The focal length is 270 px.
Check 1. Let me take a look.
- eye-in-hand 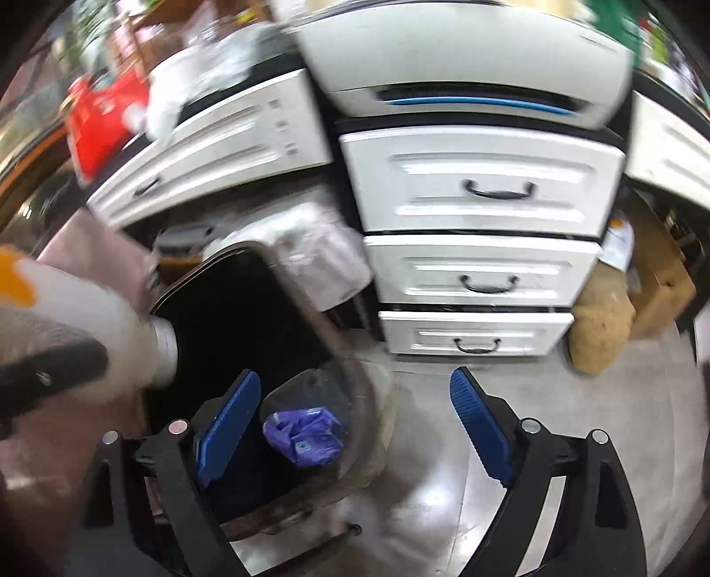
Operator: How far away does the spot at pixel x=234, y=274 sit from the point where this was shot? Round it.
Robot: approx. 0.34 metres
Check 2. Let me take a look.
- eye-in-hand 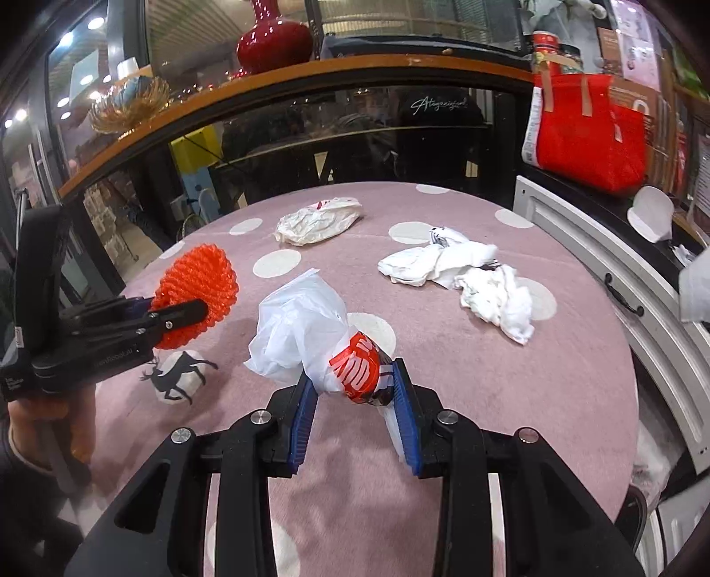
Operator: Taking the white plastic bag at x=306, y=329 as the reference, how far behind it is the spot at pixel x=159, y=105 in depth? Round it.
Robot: approx. 0.36 metres
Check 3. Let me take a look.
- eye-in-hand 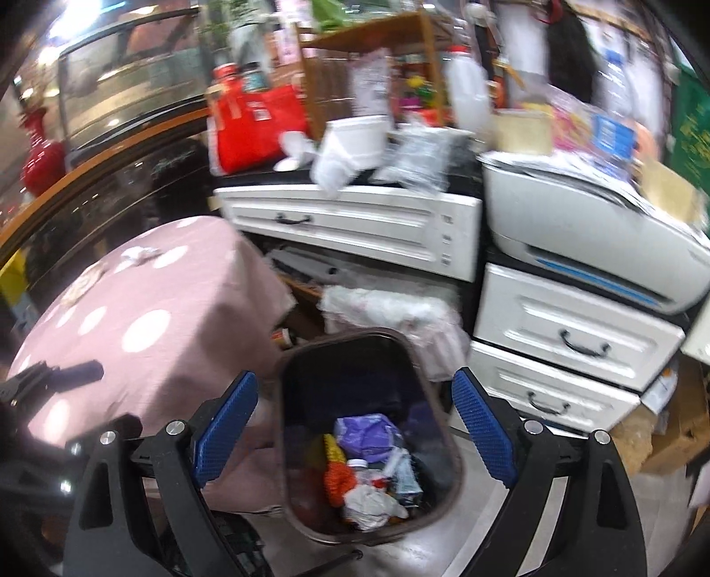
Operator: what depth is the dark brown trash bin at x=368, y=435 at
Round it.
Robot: approx. 0.52 metres
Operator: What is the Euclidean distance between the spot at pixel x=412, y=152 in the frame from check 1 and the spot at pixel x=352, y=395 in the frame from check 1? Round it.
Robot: approx. 0.31 metres
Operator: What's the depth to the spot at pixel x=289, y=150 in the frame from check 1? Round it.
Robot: approx. 0.34 metres
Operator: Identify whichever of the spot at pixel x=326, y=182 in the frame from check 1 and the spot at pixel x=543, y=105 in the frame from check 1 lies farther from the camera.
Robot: the spot at pixel x=326, y=182 in the frame from check 1
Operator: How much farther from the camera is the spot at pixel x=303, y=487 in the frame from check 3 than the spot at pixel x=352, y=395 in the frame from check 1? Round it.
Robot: 0.13 metres
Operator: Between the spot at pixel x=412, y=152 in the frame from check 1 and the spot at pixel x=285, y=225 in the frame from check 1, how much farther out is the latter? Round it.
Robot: approx. 0.11 metres
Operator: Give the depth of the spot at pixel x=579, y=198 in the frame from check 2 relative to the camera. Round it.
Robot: approx. 0.38 metres
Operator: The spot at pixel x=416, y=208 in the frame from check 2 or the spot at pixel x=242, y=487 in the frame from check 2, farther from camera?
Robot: the spot at pixel x=416, y=208 in the frame from check 2
